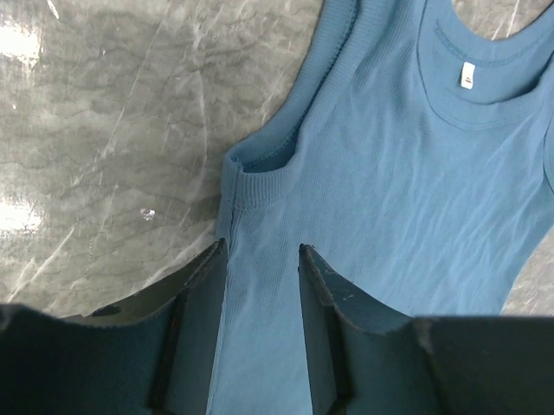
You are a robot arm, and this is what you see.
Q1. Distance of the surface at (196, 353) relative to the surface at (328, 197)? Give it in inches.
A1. roughly 5.7 in

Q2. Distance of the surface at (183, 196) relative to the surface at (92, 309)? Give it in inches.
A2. roughly 3.0 in

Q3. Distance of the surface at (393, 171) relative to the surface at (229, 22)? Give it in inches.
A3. roughly 5.8 in

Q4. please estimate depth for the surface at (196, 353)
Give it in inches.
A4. roughly 3.8 in

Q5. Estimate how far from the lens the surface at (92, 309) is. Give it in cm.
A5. roughly 17.6 cm

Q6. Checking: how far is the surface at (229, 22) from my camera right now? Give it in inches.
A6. roughly 6.2 in

